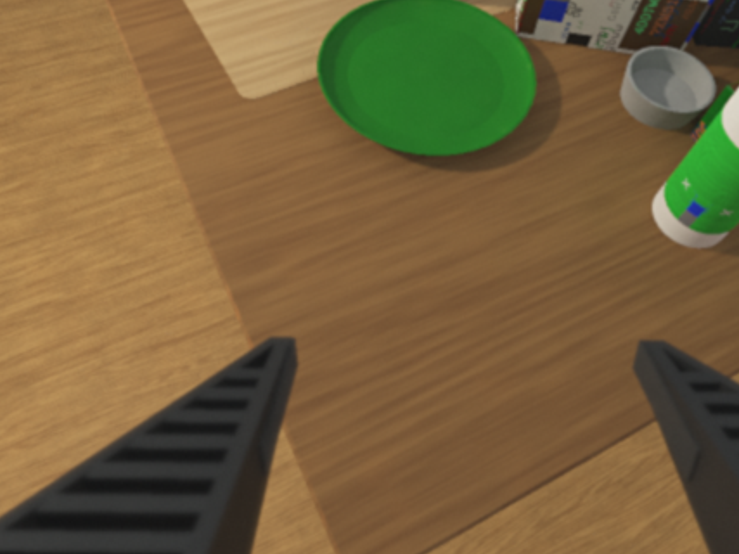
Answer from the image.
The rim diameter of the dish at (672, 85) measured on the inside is 5.3 cm.
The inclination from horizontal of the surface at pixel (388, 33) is 2°.
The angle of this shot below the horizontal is 63°.
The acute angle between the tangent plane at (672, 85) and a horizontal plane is 1°.
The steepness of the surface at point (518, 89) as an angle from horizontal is 19°.
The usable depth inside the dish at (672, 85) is 1.5 cm.
